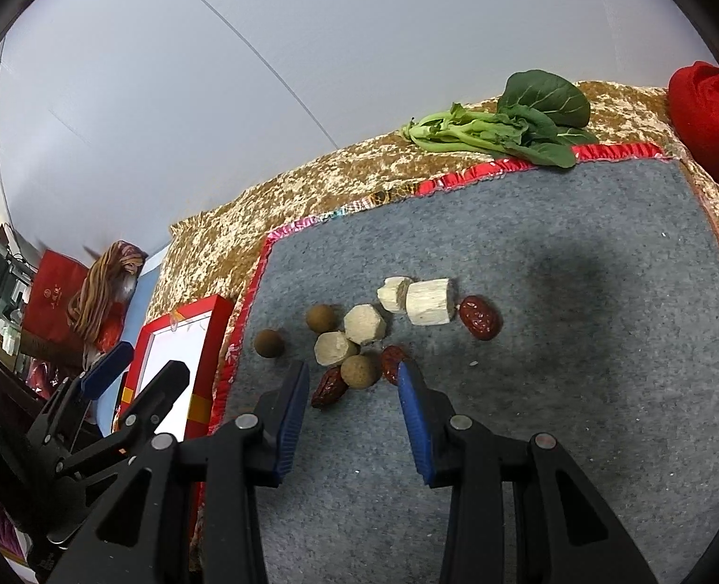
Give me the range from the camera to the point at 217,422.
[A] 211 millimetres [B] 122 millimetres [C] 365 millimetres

A

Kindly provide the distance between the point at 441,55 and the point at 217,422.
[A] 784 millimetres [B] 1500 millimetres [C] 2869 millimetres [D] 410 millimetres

D

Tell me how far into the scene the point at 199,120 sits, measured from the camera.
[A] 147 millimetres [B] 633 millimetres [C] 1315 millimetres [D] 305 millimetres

D

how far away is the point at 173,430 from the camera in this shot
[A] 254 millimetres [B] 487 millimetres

A

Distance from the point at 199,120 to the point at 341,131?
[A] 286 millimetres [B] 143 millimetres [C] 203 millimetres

C

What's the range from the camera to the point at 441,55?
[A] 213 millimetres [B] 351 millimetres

A

